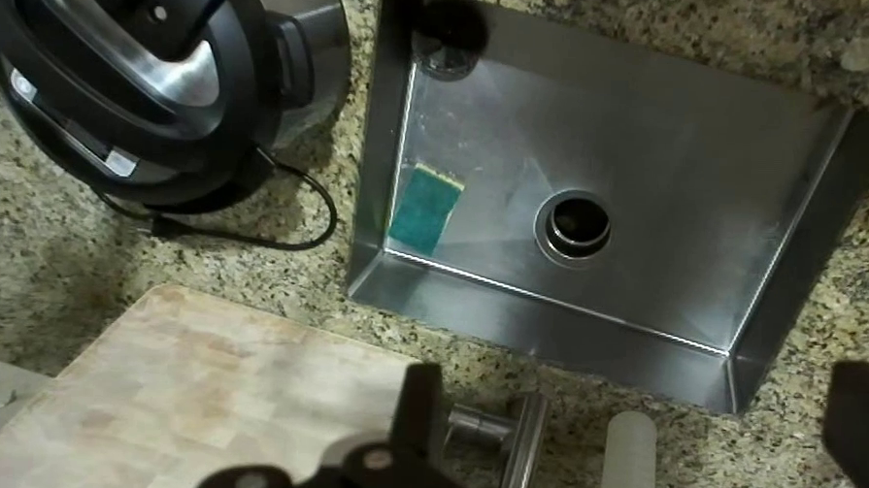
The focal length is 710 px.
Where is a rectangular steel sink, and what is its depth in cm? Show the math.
Location: (676, 156)
Endpoints: (363, 139), (821, 270)
Apparent size = sqrt((821 - 363)**2 + (270 - 139)**2) = 476 px
Actual size ~ 53.2 cm
Distance from the camera = focal length * actual size / apparent size = 710 * 53.2 / 476 = 79.4 cm
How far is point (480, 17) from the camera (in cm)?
82.3
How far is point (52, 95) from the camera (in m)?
0.519
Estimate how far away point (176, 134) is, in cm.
52.9
